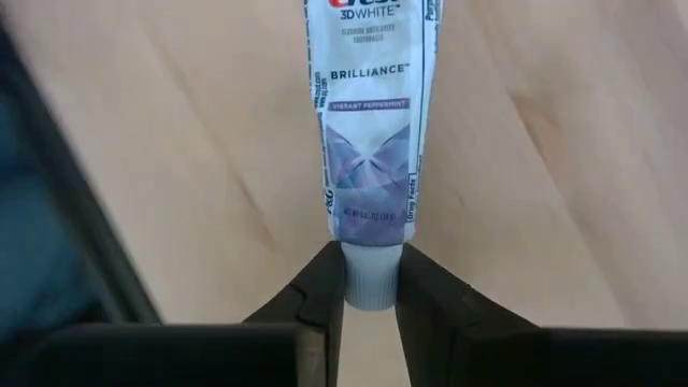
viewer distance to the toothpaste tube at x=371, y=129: 8.0 cm
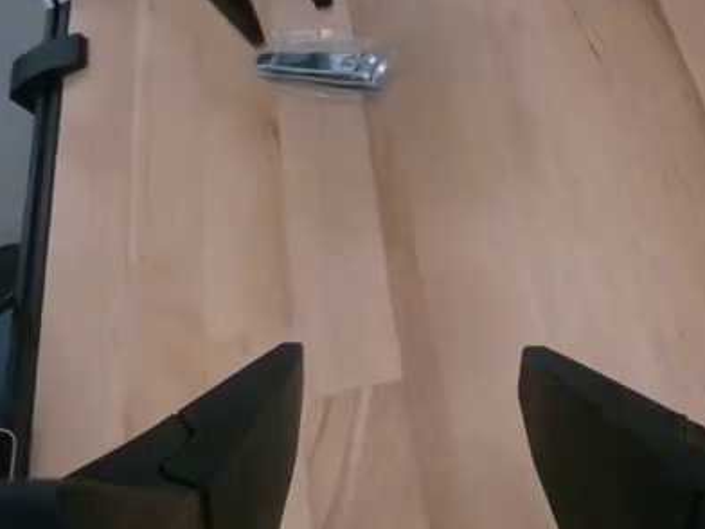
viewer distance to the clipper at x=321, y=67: 29.6 cm
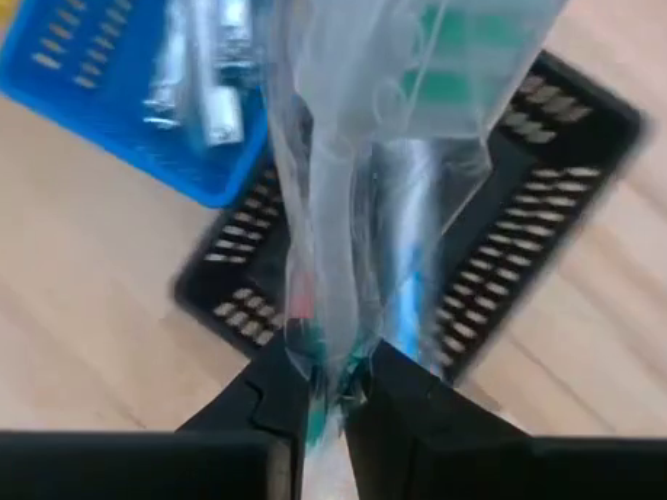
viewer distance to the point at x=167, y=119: 22.2 cm
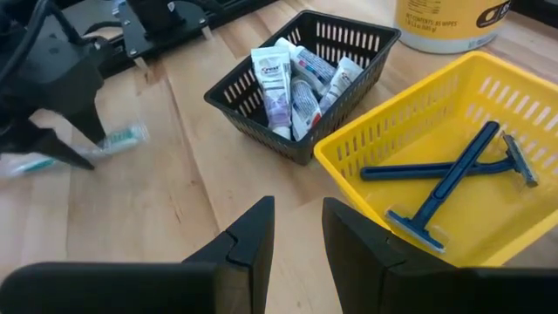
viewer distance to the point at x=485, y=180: 20.9 cm
